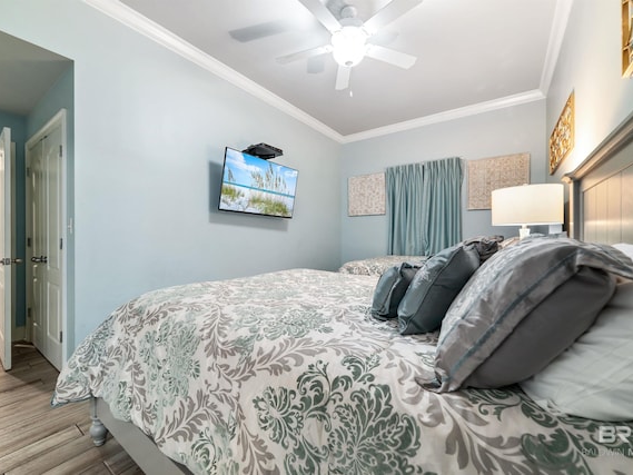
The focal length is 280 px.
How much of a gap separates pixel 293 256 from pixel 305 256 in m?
0.26

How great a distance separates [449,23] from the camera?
2230mm

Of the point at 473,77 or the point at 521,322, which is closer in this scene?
the point at 521,322

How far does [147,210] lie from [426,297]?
2267mm

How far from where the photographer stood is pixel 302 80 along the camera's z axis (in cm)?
305

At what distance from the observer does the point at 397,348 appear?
84 centimetres

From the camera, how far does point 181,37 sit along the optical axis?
244 centimetres

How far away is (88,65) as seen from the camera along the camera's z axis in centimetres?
201

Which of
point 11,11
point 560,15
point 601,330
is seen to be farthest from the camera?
point 560,15

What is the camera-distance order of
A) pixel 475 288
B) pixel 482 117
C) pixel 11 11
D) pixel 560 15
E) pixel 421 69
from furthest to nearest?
pixel 482 117
pixel 421 69
pixel 560 15
pixel 11 11
pixel 475 288

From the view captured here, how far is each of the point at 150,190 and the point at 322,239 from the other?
2527 mm

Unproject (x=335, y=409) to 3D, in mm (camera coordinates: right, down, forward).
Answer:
(46, 427, 694)

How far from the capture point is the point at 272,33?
7.67ft

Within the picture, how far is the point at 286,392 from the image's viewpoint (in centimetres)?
77

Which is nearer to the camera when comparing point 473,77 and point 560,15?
point 560,15

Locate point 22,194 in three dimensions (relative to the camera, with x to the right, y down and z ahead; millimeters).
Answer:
(-3186, -470, 3043)

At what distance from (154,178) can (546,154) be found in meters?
4.11

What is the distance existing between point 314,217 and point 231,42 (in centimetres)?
234

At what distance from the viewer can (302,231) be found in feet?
13.0

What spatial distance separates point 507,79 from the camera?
117 inches

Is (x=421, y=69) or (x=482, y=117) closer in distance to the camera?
(x=421, y=69)

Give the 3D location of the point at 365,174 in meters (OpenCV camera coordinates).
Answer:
(0.78, -1.02, 4.51)

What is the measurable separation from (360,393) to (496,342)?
1.08 feet
